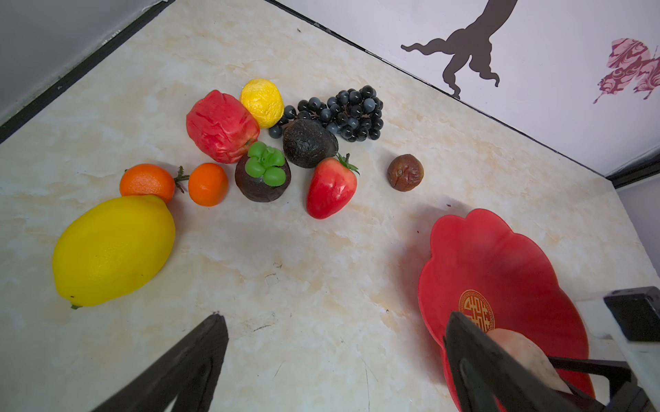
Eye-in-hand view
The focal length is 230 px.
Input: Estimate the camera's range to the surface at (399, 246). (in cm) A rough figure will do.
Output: about 32 cm
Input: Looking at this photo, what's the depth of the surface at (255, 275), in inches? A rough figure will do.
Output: about 10 in
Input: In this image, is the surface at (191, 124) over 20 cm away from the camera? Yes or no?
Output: yes
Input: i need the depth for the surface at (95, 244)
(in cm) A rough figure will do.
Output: about 17 cm
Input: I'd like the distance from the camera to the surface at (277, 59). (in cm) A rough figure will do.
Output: about 40 cm
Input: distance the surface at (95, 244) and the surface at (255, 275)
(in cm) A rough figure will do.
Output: about 13 cm
